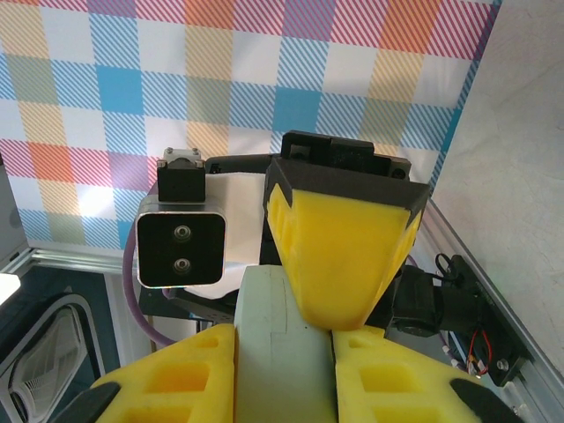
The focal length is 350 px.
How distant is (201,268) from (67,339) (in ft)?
8.938

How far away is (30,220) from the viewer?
0.856m

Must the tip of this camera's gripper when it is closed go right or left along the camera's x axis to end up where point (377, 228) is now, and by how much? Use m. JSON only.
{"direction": "right", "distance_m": 0.026}

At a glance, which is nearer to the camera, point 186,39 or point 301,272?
point 301,272

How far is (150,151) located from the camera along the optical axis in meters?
0.740

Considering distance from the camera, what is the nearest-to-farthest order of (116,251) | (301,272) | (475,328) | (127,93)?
(301,272) < (475,328) < (127,93) < (116,251)

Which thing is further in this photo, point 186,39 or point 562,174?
point 186,39

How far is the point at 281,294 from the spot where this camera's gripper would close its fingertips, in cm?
1.3

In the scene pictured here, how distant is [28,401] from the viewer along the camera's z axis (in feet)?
6.369

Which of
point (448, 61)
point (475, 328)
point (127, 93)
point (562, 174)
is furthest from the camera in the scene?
point (127, 93)

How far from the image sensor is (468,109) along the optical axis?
0.593 m

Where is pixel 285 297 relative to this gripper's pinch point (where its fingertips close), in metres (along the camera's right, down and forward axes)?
(0.000, -0.012, 0.001)

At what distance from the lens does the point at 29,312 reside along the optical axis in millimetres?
1971

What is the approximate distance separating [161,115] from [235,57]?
0.191 metres

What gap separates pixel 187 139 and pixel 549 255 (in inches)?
24.86

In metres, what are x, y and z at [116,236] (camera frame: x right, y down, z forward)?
(-0.399, 0.059, 0.854)

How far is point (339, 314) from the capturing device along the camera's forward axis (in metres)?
0.087

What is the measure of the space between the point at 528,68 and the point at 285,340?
546 mm

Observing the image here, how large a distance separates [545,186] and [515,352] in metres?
0.199

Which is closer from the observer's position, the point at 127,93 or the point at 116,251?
the point at 127,93

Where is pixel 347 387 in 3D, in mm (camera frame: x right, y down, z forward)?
(13, 32, 64)

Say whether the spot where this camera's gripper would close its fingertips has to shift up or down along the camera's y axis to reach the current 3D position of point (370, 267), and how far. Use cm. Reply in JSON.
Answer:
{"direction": "up", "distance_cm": 2.1}

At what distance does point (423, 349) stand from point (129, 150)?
71.4 centimetres

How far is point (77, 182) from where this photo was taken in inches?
31.12

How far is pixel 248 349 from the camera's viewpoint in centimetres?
8.0

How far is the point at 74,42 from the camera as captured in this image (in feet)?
2.115

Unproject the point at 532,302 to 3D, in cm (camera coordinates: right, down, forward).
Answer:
(29.8, 10.5, 40.2)
